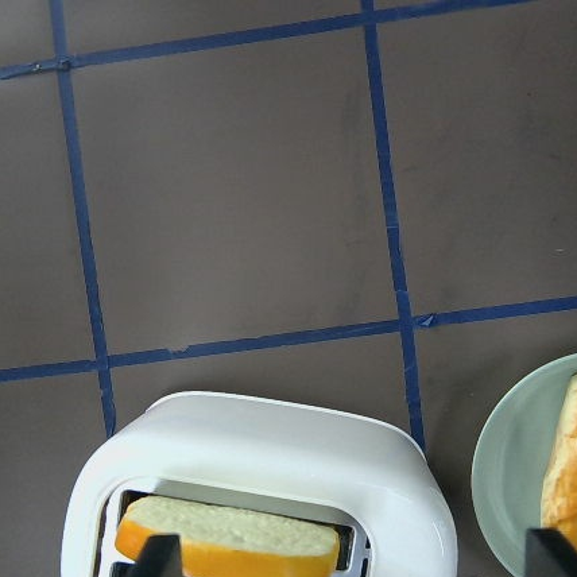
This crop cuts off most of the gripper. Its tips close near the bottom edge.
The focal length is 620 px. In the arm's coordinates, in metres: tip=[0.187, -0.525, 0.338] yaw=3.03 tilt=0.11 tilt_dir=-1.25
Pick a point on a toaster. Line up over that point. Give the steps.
Toaster: pixel (349, 472)
Where the gripper would land: (339, 397)
Gap right in the image ≈ 0.005 m
Gap up in the image ≈ -0.024 m
Image right, in the arm's axes = (cos(yaw), sin(yaw)) = (cos(3.03), sin(3.03)) = (-0.994, 0.111)
Image up, in the arm's axes = (-sin(yaw), cos(yaw)) = (-0.111, -0.994)
Move = gap right × image right + gap up × image up = 0.005 × (-0.994, 0.111) + (-0.024) × (-0.111, -0.994) = (-0.002, 0.024) m
Target = tip + move = (0.187, -0.525) + (-0.002, 0.024) = (0.185, -0.501) m
Length of the move = √((-0.002)² + 0.024²) = 0.024 m
Lined up already (within 0.02 m)? 0.024 ≥ 0.02, so no
